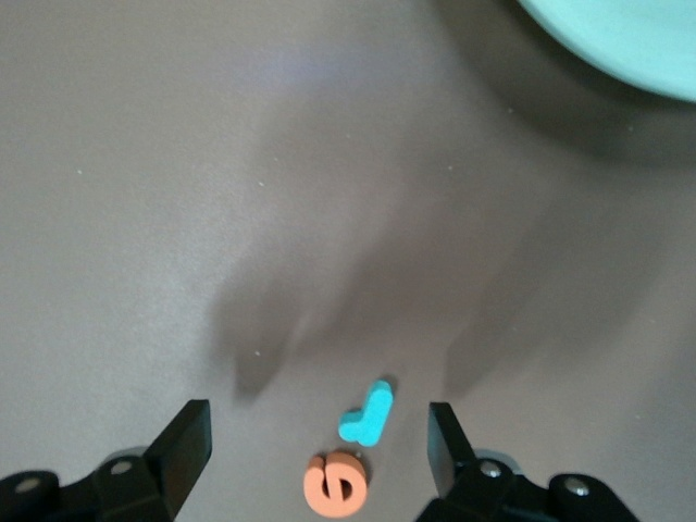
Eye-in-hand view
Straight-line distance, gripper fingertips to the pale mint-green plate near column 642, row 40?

~0.172 meters

